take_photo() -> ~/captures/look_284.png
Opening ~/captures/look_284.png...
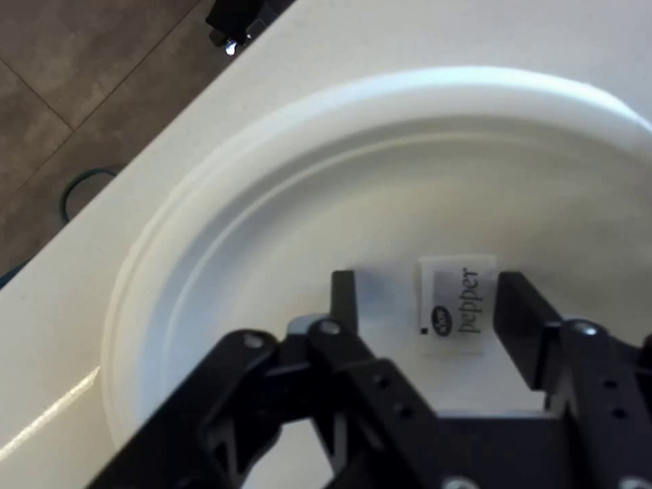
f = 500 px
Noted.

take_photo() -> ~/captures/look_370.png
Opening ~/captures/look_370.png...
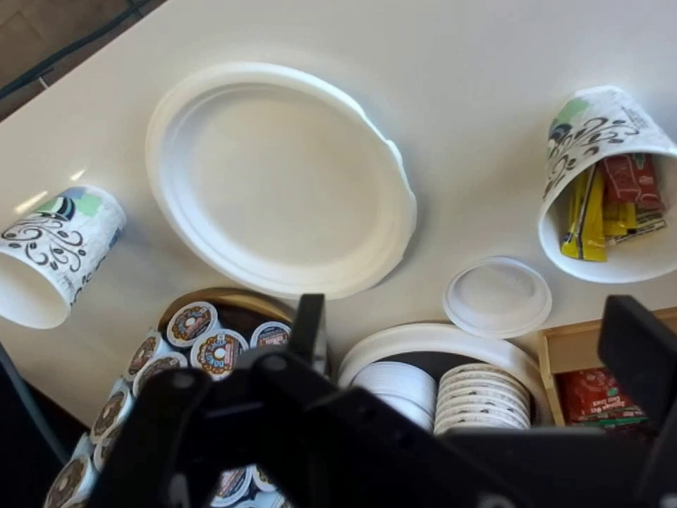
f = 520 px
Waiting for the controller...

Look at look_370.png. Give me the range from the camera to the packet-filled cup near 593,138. I'd say 10.6 in.
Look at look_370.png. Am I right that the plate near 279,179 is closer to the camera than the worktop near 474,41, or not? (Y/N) N
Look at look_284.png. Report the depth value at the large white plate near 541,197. It's about 6.2 in away.
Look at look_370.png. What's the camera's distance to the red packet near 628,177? About 11.7 in from the camera.
